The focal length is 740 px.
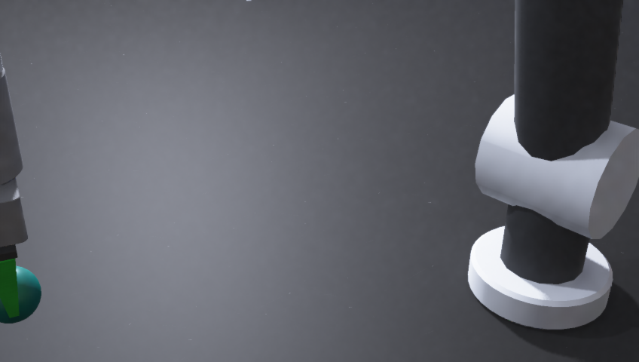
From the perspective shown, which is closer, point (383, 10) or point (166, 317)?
point (166, 317)

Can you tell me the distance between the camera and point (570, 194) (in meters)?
0.634

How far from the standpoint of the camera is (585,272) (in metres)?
0.728

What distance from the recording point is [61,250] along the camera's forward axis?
2.681 ft

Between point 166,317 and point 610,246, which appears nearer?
point 166,317

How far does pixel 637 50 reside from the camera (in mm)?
1381

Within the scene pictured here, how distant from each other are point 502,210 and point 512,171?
0.764ft

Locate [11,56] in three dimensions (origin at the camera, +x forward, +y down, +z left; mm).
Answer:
(1341, -225, 558)

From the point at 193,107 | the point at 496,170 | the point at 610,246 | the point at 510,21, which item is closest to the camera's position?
the point at 496,170

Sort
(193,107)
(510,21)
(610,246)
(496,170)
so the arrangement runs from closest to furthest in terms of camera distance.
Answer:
1. (496,170)
2. (610,246)
3. (193,107)
4. (510,21)

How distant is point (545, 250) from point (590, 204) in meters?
0.084

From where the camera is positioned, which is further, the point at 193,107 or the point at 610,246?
the point at 193,107

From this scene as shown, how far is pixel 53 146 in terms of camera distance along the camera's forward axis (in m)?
1.034

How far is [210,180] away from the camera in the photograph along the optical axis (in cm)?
95.3

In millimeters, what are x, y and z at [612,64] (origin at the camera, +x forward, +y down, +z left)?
(593, -93, -235)

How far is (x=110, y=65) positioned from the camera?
130.7 cm

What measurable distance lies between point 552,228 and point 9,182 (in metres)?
0.463

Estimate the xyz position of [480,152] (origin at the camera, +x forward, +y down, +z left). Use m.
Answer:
(0.688, -0.026, -0.150)

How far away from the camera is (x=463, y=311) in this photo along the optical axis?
73.0cm

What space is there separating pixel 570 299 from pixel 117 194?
54.6 centimetres

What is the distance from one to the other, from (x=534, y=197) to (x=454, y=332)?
149mm

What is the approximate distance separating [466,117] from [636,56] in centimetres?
44.6

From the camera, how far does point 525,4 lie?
57.1 cm
